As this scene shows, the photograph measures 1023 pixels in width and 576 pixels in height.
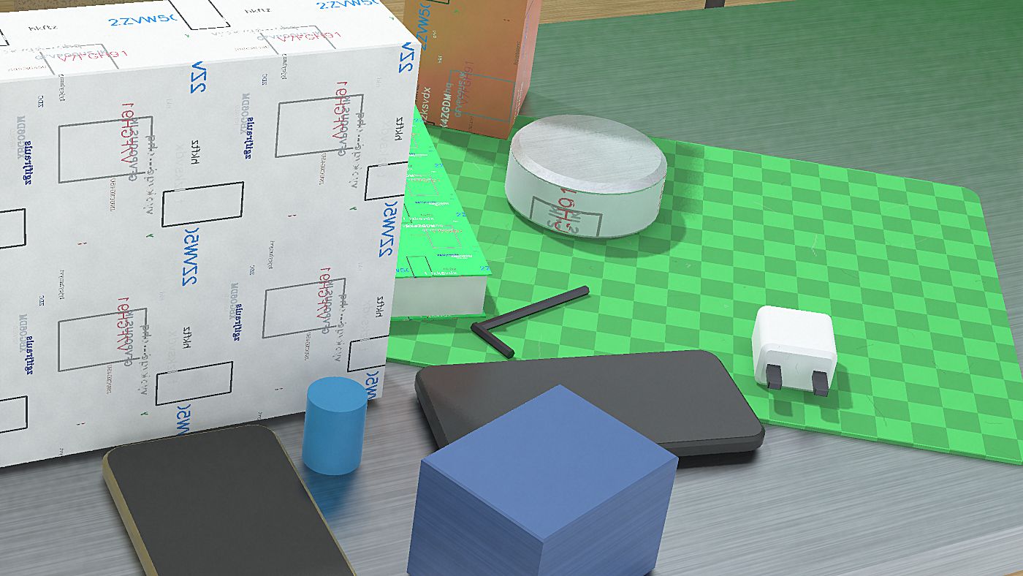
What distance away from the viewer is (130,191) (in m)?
0.729

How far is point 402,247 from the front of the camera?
91.2 centimetres

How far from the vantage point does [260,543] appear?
742 mm

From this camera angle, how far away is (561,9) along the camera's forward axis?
291.1 centimetres

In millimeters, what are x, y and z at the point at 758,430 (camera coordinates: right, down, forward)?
(112, 65, 849)

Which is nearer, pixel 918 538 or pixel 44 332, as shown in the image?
pixel 44 332

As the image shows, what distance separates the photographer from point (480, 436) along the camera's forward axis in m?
0.736

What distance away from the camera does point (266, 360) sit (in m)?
0.804

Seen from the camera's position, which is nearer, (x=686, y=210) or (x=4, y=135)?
(x=4, y=135)

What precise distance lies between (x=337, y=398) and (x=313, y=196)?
86 millimetres

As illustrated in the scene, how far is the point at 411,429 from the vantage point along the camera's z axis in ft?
2.733

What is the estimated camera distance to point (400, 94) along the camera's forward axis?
763 millimetres

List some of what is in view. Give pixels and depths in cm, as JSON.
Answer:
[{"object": "can", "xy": [585, 177], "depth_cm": 97.6}, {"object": "hex key", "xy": [521, 313], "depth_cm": 91.6}]

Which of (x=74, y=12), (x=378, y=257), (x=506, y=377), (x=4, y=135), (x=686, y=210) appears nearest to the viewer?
(x=4, y=135)

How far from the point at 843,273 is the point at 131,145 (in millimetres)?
428

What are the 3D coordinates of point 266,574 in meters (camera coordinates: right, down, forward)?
(-0.095, 0.111, 0.727)

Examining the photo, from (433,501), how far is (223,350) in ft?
0.416

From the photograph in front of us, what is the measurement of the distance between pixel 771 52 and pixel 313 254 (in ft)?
1.762
